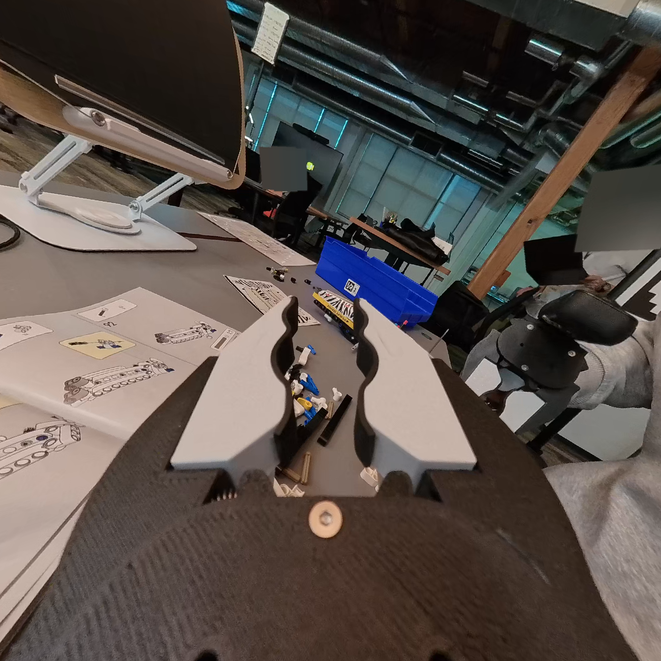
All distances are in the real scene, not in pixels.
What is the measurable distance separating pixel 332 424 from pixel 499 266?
305.0cm

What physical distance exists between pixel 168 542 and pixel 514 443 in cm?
7.6

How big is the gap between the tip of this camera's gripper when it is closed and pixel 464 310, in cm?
249.1

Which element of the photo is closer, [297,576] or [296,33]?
[297,576]

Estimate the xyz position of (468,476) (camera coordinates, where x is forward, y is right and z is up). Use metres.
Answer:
(0.061, 0.030, -0.032)

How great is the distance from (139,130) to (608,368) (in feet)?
1.982

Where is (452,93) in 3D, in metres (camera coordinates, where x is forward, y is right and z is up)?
(3.795, 1.670, 3.243)

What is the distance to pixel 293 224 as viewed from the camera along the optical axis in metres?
2.723

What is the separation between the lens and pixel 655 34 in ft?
5.711

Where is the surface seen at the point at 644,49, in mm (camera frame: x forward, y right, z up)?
(2036, 2306, 2061)

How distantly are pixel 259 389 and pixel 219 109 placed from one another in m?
0.482

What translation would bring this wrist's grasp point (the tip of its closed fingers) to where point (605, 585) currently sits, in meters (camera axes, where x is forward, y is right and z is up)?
(0.085, 0.235, -0.233)

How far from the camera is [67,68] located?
0.776 feet

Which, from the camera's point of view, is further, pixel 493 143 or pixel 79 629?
pixel 493 143

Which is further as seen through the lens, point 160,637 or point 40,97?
point 40,97

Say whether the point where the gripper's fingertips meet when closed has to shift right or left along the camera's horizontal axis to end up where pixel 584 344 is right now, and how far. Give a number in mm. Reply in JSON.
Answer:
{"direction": "right", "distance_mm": 334}

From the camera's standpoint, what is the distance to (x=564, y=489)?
335 mm

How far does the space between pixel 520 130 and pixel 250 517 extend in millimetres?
5115

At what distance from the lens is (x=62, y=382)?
163 mm

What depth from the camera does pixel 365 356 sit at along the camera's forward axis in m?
0.106

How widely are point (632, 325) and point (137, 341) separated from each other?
369 mm

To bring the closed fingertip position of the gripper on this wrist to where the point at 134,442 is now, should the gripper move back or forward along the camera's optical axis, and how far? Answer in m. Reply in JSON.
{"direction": "back", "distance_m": 0.086}

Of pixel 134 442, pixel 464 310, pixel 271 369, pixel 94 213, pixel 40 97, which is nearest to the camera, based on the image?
pixel 134 442

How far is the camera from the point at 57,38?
228 mm

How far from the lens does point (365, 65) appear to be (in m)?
4.268

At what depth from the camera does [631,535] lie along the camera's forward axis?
245mm

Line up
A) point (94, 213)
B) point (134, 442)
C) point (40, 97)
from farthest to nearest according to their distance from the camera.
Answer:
point (94, 213), point (40, 97), point (134, 442)
